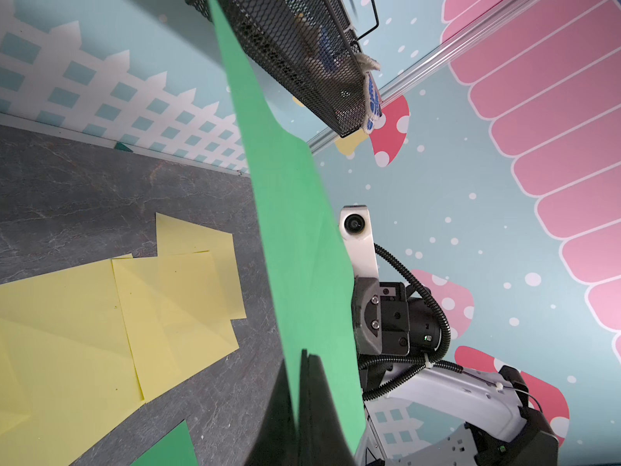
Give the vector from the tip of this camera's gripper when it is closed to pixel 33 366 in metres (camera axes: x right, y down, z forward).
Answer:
(-0.285, 0.082, 0.164)

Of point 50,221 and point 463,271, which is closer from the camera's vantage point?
point 50,221

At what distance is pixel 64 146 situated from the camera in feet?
1.215

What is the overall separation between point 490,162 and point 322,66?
0.588 meters

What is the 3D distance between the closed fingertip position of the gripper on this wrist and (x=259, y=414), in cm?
48.0

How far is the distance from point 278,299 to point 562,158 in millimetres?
824

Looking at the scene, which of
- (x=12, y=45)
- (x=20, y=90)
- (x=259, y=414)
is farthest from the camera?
(x=259, y=414)

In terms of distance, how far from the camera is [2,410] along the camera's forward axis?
23.3cm

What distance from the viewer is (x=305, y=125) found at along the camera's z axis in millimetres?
752

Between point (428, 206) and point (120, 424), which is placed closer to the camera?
point (120, 424)

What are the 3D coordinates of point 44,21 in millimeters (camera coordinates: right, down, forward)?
(-307, -228, 277)

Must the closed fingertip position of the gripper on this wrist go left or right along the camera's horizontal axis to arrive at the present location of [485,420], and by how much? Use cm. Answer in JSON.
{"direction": "right", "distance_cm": 24.3}

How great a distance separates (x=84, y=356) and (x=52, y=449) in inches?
3.22

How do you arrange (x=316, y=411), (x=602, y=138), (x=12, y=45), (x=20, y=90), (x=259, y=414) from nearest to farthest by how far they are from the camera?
(x=316, y=411) < (x=12, y=45) < (x=20, y=90) < (x=259, y=414) < (x=602, y=138)

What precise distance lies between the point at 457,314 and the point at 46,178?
0.896 metres

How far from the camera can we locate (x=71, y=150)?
14.88 inches

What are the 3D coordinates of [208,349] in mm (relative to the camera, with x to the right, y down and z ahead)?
(-178, 188, 447)

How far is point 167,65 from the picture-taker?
396mm

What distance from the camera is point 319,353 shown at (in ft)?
0.361

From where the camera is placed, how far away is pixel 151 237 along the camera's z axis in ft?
1.437

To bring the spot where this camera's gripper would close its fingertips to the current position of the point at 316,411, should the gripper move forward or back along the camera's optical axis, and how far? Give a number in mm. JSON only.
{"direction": "back", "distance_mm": 28}

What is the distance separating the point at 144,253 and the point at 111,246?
5.0cm

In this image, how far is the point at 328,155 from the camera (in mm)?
855

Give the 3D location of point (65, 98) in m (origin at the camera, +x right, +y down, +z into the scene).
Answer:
(-0.364, -0.187, 0.363)

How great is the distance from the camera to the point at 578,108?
2.022ft

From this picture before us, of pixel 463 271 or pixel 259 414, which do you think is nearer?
pixel 259 414

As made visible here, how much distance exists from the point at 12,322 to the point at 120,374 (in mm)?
125
